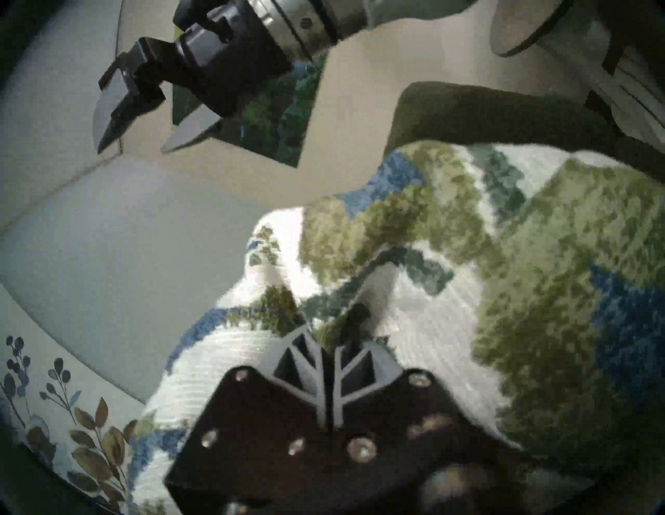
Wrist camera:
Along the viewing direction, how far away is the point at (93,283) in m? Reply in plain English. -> The camera is 0.883 metres from the point at (93,283).
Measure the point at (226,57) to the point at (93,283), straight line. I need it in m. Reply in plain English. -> Around 1.191 metres, point to point.
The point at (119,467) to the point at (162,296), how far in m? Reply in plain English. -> 0.639 metres or so.
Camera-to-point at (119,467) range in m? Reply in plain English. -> The depth is 0.509 metres.
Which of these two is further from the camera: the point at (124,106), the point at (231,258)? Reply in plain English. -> The point at (231,258), it's more distant.
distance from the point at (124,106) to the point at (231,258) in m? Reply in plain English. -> 1.151 metres
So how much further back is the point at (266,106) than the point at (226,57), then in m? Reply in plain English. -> 1.041 metres.
